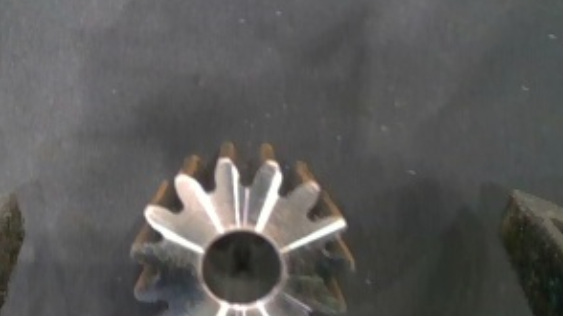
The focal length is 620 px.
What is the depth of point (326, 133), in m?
0.136
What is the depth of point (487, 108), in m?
0.133
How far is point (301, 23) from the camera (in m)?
0.131
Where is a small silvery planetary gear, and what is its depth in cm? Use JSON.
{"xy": [240, 249], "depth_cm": 11.3}
